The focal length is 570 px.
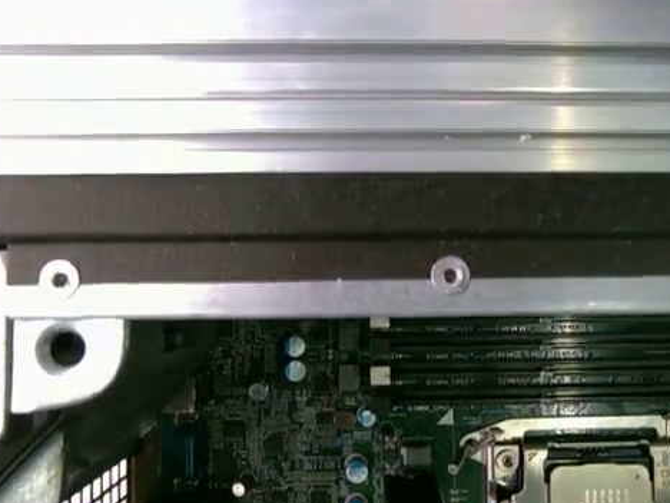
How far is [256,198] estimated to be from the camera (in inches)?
2.85

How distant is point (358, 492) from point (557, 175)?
0.175 meters

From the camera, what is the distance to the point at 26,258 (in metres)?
0.074

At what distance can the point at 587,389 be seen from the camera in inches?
8.38

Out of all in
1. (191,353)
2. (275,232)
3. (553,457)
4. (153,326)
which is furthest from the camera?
(553,457)

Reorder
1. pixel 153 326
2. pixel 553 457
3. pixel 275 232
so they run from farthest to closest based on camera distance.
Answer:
pixel 553 457 → pixel 153 326 → pixel 275 232

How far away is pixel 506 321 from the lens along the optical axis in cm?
21.7

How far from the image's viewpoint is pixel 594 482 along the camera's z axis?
0.668ft

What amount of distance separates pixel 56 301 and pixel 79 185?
0.050ft

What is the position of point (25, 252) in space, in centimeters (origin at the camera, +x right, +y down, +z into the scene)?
(-3.9, 0.0, 7.4)

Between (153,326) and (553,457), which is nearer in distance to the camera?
(153,326)

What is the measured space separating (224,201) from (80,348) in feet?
0.096

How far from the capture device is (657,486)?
0.669 feet

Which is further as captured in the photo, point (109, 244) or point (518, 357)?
point (518, 357)

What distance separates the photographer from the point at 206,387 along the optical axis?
218mm

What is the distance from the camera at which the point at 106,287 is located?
0.242ft

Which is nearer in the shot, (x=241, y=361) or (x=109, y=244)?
(x=109, y=244)

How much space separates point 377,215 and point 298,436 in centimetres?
16.4

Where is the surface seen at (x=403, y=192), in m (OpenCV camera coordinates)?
(0.009, -0.007, 0.072)

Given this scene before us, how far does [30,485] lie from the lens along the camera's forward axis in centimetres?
8.7

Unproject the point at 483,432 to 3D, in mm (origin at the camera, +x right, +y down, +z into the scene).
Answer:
(57, 69, 212)

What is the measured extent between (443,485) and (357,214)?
173mm

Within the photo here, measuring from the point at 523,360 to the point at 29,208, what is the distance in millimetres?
186
